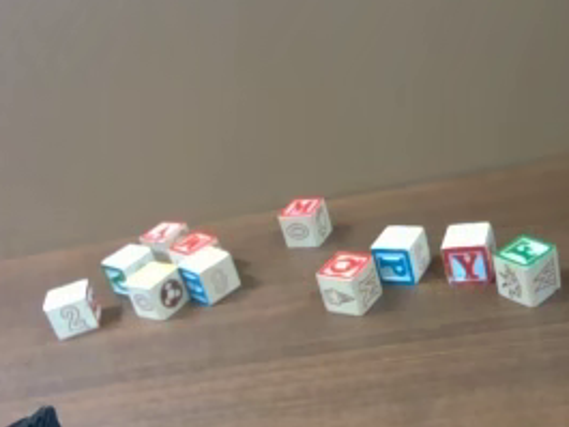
[request] Need depth of the surface at (18, 61) from the camera.
[reply] 63.8 centimetres.
[request] What's the depth to the surface at (312, 142)?
[reply] 62.4 centimetres.
[request] camera to the surface at (357, 146) longer than camera to the surface at (260, 385)? Reply YES or NO.
[reply] YES.
[request] How much is the distance from the surface at (101, 39) to the surface at (520, 86)?
[reply] 35.6 centimetres.
[request] Tell me the distance from the viewpoint to the surface at (101, 39).
[reply] 61.5 centimetres.
[request] Could you check if the surface at (520, 86) is closer to the camera than 97 centimetres? Reply YES or NO.
[reply] YES.
[request] Estimate the camera's range to the surface at (271, 320).
[reply] 48.9 centimetres.
